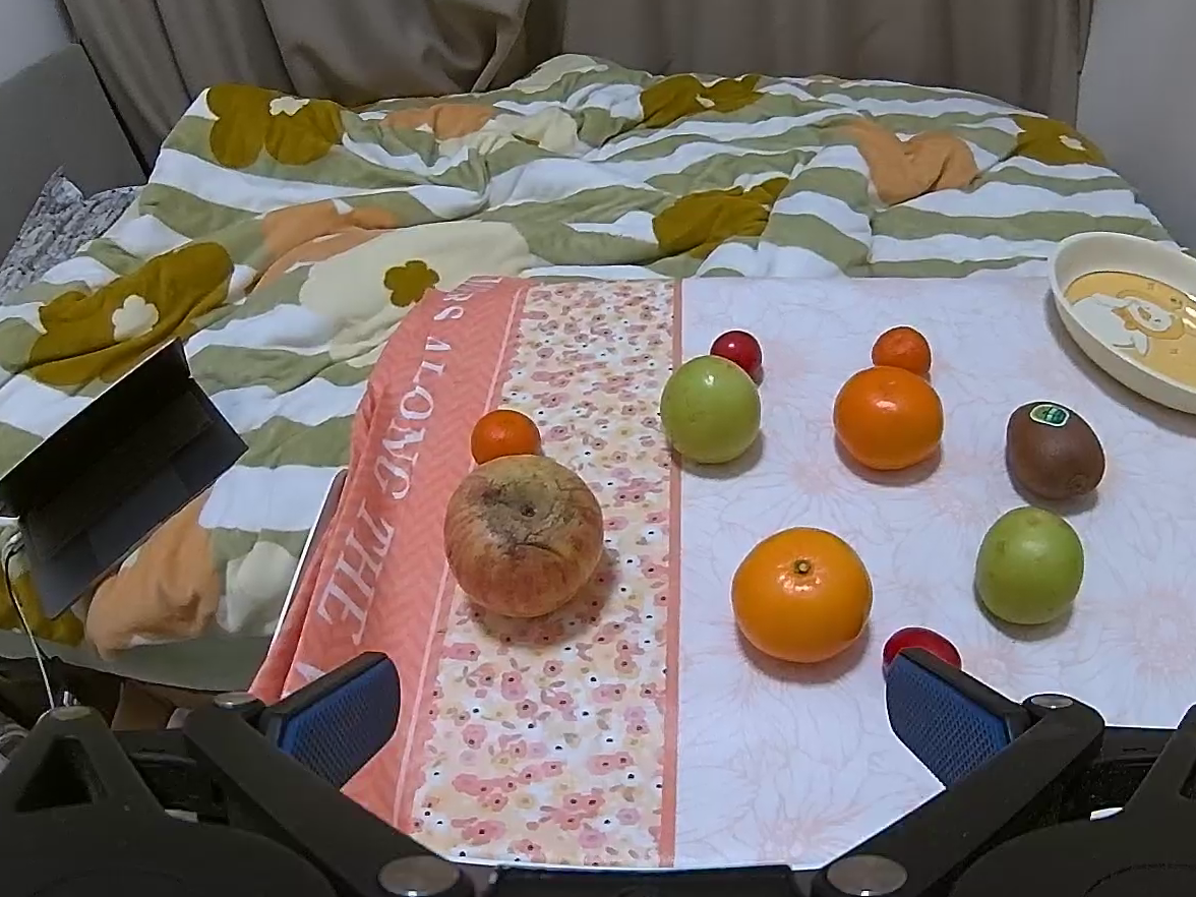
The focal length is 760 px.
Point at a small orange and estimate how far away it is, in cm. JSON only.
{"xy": [799, 596], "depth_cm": 29.6}
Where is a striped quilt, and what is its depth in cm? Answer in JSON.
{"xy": [286, 225], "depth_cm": 93.6}
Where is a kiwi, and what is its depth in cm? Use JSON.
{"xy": [1054, 454], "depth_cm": 34.9}
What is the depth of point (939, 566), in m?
0.350
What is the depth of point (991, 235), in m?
0.905
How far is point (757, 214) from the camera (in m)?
0.880
